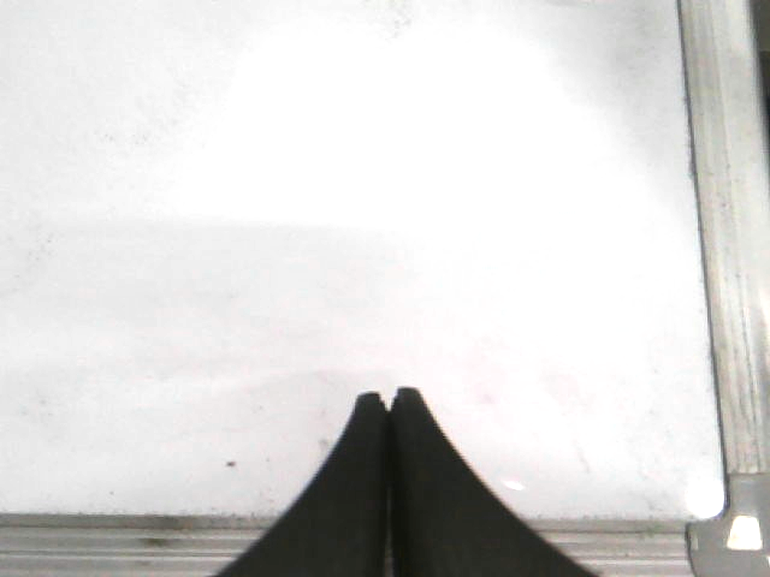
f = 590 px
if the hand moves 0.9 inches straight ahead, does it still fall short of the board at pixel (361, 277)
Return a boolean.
True
